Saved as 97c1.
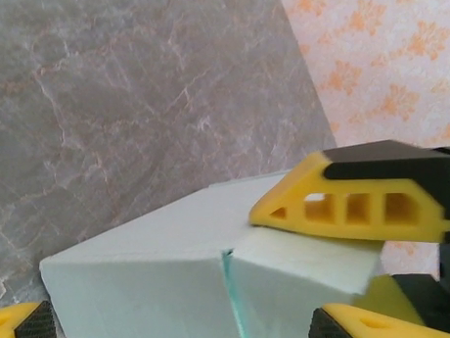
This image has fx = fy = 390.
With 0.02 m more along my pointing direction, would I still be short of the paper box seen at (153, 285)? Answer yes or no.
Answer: yes
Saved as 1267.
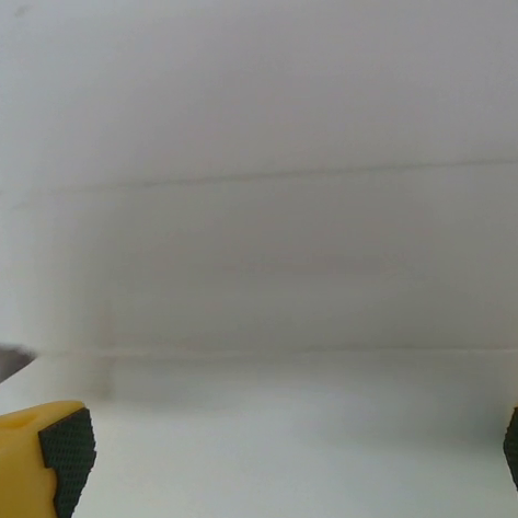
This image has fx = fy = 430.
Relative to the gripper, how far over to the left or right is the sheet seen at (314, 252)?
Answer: right by 0.004 m
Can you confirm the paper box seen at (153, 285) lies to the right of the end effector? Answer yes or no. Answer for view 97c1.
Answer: no
